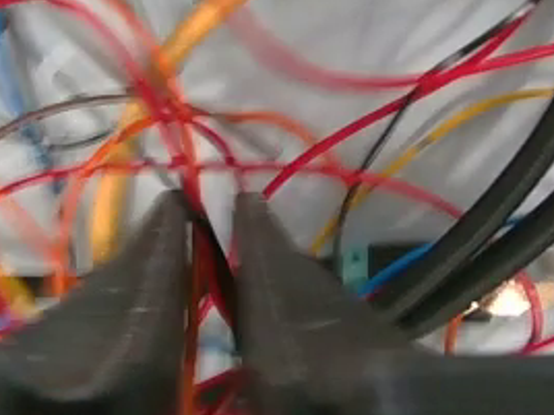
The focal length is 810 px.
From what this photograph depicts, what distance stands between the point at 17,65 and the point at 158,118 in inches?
1.30

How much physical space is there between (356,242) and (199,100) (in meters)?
0.045

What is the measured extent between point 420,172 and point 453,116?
1.4 centimetres

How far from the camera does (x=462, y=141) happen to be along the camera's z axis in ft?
0.542

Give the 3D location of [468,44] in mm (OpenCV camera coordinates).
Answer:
(37, -32, 157)

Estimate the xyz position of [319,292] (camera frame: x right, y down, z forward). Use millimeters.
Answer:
(5, 10, 98)

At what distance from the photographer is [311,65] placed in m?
0.163

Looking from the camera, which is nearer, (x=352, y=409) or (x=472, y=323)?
(x=352, y=409)

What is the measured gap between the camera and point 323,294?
3.82 inches

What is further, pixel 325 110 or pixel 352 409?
pixel 325 110

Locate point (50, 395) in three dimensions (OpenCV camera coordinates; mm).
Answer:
(-11, 9, 39)

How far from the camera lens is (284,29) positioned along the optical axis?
0.162 meters

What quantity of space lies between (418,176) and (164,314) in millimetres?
92

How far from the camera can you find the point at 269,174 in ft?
0.570

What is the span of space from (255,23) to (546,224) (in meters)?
0.067

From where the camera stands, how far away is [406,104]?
16.1 centimetres

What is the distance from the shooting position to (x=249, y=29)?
0.163 meters

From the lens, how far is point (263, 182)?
175 millimetres

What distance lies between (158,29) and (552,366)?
0.461 ft

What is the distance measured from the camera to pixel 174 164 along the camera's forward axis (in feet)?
0.575
